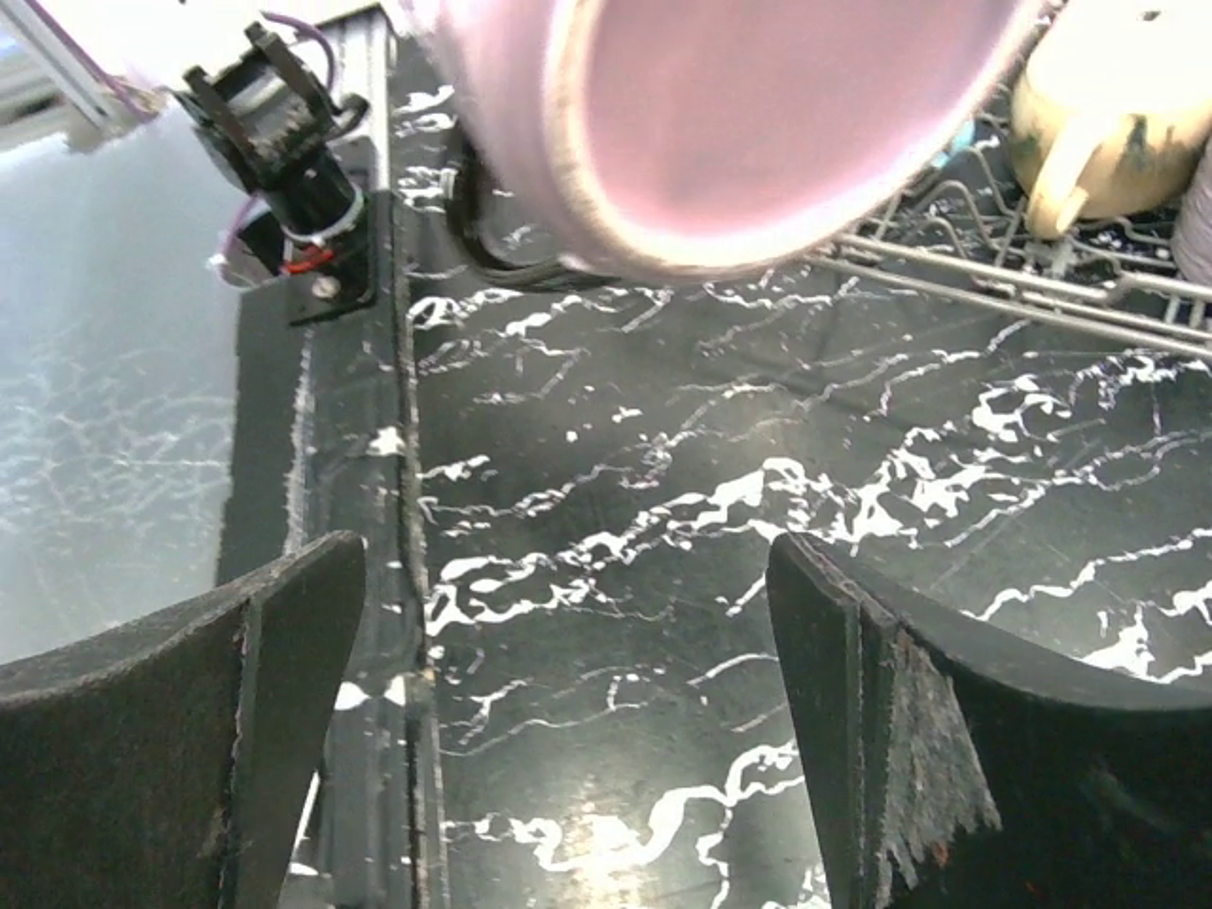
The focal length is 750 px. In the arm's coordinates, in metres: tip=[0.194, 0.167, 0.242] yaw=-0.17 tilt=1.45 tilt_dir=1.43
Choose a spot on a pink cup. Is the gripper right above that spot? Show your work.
Pink cup: at (688, 141)
Where the gripper would land: (692, 760)
Offset right in the picture ≈ 0.034 m
Offset up in the picture ≈ 0.033 m
Picture right, in the arm's axes = (cos(yaw), sin(yaw)) = (cos(-0.17), sin(-0.17)) = (0.986, -0.169)
Picture up, in the arm's axes = (-sin(yaw), cos(yaw)) = (0.169, 0.986)
Move = offset right * picture right + offset up * picture up = 0.034 * (0.986, -0.169) + 0.033 * (0.169, 0.986) = (0.039, 0.027) m
New position = tip + move = (0.194, 0.167) + (0.039, 0.027) = (0.233, 0.194) m
Distance to move = sqrt(0.039^2 + 0.027^2) = 0.047 m
Lined up (within 0.02 m)? 0.047 >= 0.02, so no
